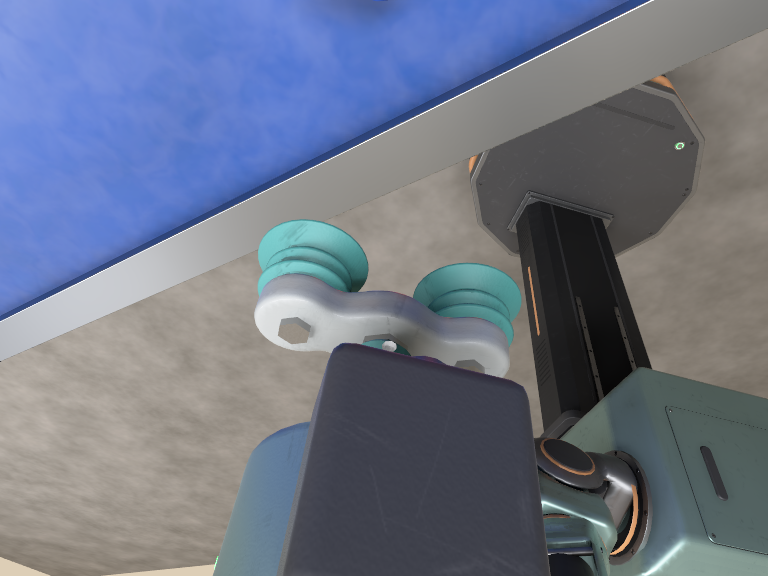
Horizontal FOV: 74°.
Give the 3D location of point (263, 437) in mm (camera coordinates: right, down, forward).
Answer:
(-697, 864, 2962)

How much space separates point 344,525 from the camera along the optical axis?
0.058 m

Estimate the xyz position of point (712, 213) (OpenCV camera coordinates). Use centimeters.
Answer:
(104.2, -23.6, 162.4)

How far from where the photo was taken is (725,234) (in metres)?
1.675

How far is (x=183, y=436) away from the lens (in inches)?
120.11

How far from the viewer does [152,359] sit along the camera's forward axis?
2.511m

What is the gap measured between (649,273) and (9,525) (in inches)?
218.82

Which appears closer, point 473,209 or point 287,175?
point 287,175

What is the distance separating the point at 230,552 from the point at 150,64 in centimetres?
56.6

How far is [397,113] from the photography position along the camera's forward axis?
54.2 cm

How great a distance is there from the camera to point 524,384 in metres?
2.357

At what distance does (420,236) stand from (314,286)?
1.691m

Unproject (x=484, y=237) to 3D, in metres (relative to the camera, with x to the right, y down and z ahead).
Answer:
(0.349, -0.176, 1.781)

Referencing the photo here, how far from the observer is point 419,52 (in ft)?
1.627

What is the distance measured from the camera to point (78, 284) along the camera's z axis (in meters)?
0.757

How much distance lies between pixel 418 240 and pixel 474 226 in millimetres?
203

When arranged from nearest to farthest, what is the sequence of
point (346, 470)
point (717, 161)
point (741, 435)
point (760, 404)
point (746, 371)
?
point (346, 470) < point (741, 435) < point (760, 404) < point (717, 161) < point (746, 371)

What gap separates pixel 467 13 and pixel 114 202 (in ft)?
1.610

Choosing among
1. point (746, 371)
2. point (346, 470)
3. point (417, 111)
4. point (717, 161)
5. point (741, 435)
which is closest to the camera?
point (346, 470)

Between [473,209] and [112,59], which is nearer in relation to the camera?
[112,59]

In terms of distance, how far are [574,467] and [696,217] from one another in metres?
1.388

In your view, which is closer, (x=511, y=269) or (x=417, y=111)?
(x=417, y=111)

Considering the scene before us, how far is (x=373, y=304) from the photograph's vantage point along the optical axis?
0.429 ft
